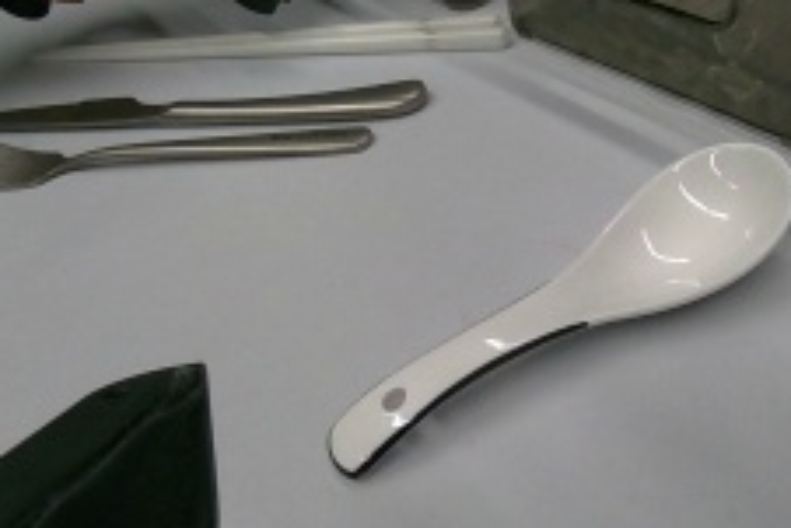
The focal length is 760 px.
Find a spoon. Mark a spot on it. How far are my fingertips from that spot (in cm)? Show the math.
Where the fingertips would meet: pixel (559, 376), depth ≈ 11.2 cm
Spoon: pixel (698, 225), depth ≈ 20.2 cm
Forward = object depth − fingertip depth = 20.2 − 11.2 = 9.0 cm
Right of the fingertips ≈ 4.4 cm
Down from the fingertips ≈ -3.5 cm
Straight-line distance = √(forward² + right² + down²) = √(9.0² + 4.4² + (-3.5)²) = 10.6 cm
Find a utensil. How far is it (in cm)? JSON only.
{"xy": [470, 33], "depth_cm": 31.6}
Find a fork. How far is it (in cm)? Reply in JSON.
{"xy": [8, 166], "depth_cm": 30.4}
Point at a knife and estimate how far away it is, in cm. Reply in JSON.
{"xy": [390, 99], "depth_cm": 28.5}
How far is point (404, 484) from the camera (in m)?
0.175
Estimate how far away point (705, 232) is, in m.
0.202
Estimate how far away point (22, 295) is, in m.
0.252
